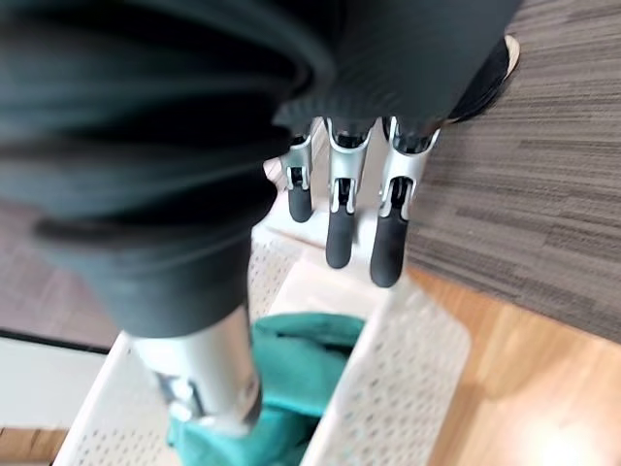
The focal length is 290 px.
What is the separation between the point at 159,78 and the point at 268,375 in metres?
0.203

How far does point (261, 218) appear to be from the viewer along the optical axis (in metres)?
0.069

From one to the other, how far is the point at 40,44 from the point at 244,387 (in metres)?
0.102

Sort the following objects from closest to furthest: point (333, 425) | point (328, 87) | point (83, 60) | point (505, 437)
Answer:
point (83, 60), point (328, 87), point (333, 425), point (505, 437)

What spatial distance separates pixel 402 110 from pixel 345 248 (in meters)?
0.095

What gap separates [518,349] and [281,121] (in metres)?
0.345

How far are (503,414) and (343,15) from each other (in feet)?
1.178

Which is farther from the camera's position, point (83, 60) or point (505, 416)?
point (505, 416)

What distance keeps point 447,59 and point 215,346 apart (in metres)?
0.095

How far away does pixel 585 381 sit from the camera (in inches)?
9.98

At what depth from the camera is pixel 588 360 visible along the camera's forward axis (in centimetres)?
25.8

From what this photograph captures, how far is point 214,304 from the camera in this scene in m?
0.077

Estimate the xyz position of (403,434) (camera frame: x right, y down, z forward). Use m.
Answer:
(0.077, 0.146, 0.225)

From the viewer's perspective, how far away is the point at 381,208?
139 mm

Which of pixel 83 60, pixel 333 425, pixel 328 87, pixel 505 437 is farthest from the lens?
pixel 505 437

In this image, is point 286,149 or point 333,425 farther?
point 333,425

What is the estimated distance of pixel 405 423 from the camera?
0.226m

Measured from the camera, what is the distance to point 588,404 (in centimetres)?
24.6

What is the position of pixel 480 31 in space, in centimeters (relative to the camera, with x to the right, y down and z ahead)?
(3.6, -4.3, 5.9)

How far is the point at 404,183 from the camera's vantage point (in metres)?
0.130

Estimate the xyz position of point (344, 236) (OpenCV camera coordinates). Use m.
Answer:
(0.024, -0.005, 0.164)

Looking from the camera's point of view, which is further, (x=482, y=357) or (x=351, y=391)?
(x=482, y=357)

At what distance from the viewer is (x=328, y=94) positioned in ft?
0.226
